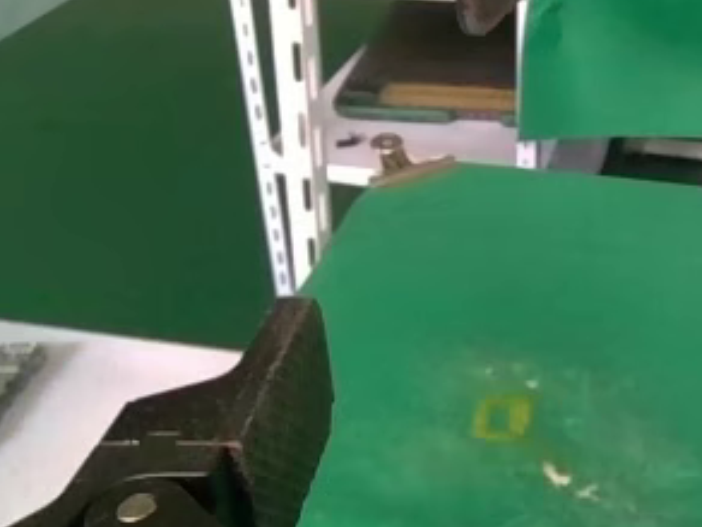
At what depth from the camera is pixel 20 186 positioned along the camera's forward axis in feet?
7.615

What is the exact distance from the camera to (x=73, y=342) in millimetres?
823

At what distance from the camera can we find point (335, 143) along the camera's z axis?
5.629 ft

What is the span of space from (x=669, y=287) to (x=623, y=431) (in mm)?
143

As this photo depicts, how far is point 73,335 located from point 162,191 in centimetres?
147.3

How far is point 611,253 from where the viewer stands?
69.4cm

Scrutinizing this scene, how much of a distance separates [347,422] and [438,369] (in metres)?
0.064

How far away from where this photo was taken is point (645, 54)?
122.0cm

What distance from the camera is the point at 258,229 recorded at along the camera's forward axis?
2138 millimetres

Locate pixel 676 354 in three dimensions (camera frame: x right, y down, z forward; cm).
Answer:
(19.5, 5.5, 60.4)

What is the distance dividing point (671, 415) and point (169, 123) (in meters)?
2.074

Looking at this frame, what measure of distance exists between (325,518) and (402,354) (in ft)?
0.417

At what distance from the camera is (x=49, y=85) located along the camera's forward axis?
271.1 centimetres

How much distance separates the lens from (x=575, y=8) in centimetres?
121.7

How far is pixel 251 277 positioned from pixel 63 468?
1296 millimetres

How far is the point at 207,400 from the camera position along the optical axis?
13.3 cm

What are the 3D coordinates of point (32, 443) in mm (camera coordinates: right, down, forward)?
(-199, 117, 741)

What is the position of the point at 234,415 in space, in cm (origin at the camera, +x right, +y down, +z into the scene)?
(-1.3, 1.8, 12.9)
